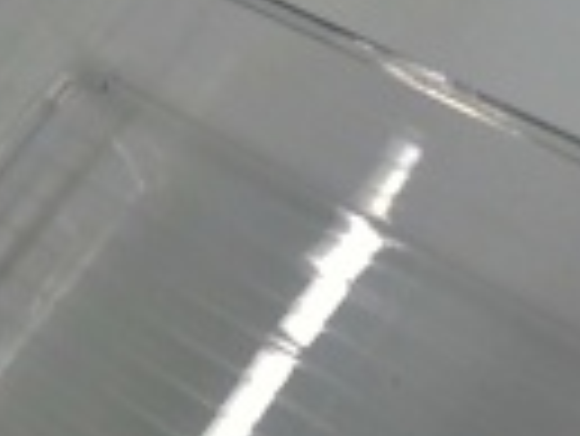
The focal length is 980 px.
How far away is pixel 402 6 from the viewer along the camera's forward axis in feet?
0.920

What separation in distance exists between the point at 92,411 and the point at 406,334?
0.269ft

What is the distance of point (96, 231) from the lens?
27.0 centimetres

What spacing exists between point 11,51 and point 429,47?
124 millimetres

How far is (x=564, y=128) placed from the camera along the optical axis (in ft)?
0.835

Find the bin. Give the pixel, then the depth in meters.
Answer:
(307, 235), 0.256 meters

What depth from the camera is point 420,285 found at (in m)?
0.244

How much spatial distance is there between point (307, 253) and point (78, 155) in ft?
0.244

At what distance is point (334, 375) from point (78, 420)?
0.066 m

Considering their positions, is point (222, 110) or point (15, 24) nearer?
point (222, 110)

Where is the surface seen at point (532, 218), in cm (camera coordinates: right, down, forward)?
(6.2, 0.0, 24.6)

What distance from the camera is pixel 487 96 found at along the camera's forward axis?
26.3 cm

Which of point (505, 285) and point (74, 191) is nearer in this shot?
point (505, 285)

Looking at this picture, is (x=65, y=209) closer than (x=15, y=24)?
Yes

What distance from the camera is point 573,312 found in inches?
9.16

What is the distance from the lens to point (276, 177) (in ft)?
0.871

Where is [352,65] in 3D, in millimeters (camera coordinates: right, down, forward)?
(18, -42, 276)

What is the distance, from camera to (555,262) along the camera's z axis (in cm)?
23.9
